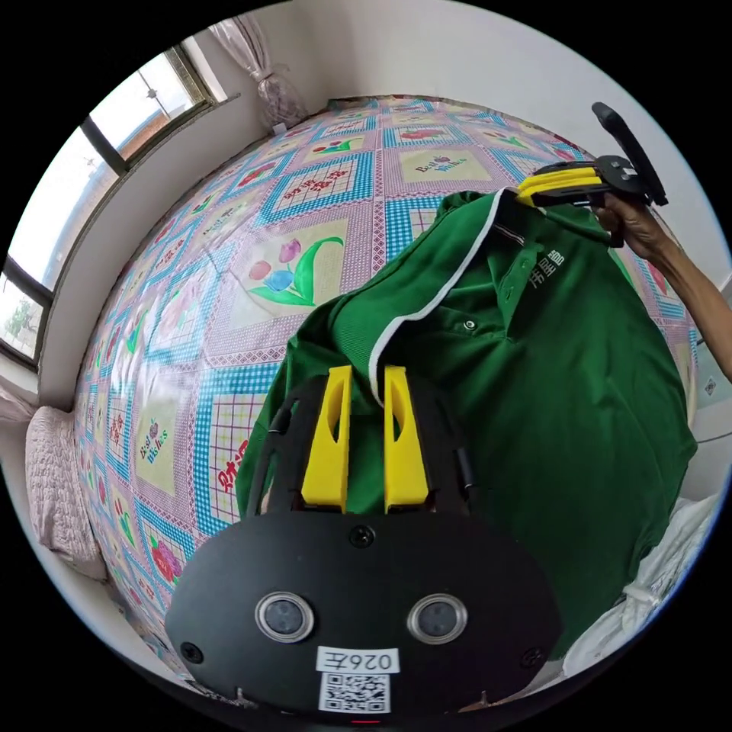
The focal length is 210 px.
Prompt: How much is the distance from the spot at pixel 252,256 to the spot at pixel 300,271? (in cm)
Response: ~13.8 centimetres

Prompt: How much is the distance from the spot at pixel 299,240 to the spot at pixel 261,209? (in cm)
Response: ~22.6 centimetres

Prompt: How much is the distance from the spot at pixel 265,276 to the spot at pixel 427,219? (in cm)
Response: ~28.4 centimetres

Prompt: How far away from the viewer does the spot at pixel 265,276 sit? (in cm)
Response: ~31.6 centimetres

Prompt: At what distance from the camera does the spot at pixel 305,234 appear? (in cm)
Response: ~32.6 centimetres

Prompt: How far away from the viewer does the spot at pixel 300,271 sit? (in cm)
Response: ~30.3 centimetres

